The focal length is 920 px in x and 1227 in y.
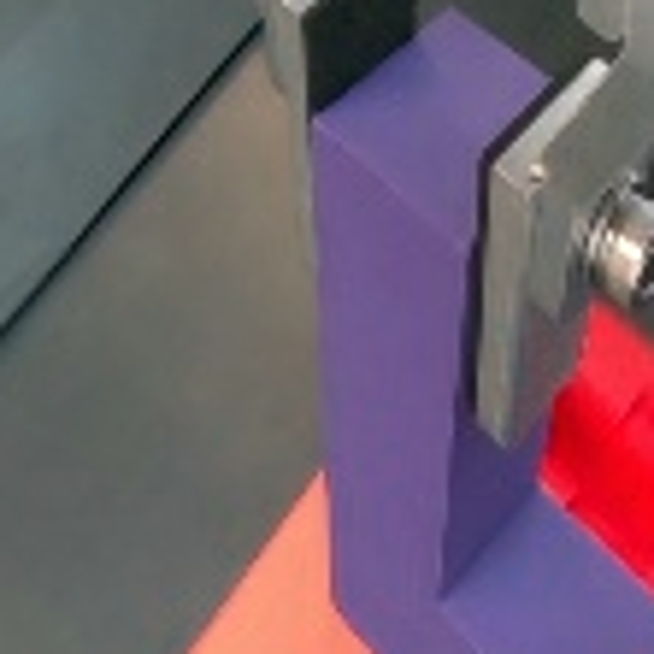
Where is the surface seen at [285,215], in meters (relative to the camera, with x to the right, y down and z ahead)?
(-0.023, -0.047, 0.548)

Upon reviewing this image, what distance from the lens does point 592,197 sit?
0.11 meters

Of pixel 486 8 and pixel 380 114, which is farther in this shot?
pixel 486 8

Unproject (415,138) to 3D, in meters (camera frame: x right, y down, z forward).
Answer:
(0.013, -0.020, 0.134)

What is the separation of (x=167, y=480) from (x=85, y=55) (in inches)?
7.89

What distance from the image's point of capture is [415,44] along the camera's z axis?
0.478ft

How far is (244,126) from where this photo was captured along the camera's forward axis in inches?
22.81

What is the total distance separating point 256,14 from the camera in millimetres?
604

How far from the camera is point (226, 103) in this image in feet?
1.93

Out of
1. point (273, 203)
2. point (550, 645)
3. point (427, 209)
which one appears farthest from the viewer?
point (273, 203)

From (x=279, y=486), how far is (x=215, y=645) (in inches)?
3.83

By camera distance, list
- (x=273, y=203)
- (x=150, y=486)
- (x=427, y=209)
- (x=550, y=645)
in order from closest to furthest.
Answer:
1. (x=427, y=209)
2. (x=550, y=645)
3. (x=150, y=486)
4. (x=273, y=203)

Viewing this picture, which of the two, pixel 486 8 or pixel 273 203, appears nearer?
pixel 486 8

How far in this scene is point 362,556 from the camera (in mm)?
183

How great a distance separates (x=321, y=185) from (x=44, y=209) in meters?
0.45

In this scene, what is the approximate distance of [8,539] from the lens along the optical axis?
498 millimetres

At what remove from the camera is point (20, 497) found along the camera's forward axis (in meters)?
0.51

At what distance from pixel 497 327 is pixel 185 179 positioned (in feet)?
1.52

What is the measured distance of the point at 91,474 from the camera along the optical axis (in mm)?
505

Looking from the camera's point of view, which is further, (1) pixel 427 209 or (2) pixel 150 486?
(2) pixel 150 486

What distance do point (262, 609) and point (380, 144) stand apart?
0.29 meters

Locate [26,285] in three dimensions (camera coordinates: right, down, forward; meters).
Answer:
(-0.174, -0.016, 0.552)
